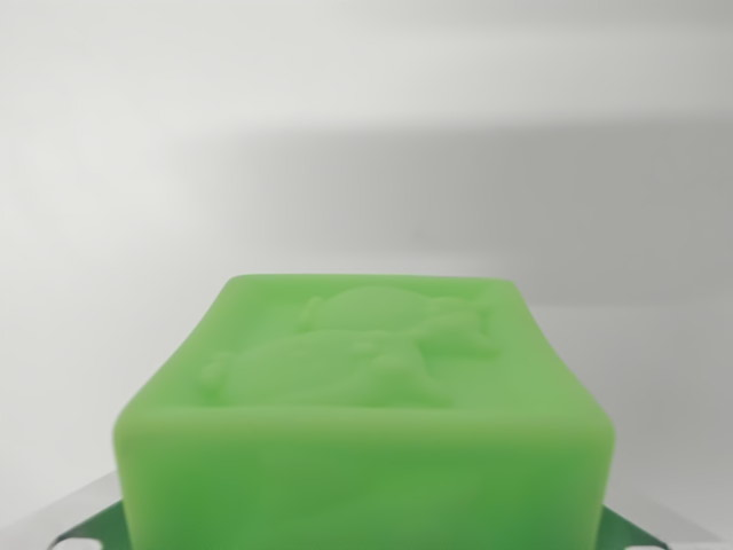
> Estimate how far the surface at [80, 191] lies from the surface at [522, 194] in the physical scene. (Unit: mm) Number only.
158
> Find the distance between the surface at [89, 287] and the camera. (Unit: mm) Number only.
220
> Compute the depth of the surface at [299, 254] in camera coordinates. (Unit: mm) Number only.
216
> depth from camera for the surface at [8, 227]
(Unit: mm) Number only.
213
> Please compute the straight-line distance between the surface at [299, 254] and the surface at [337, 175]. (Unit: mm) Number only.
33
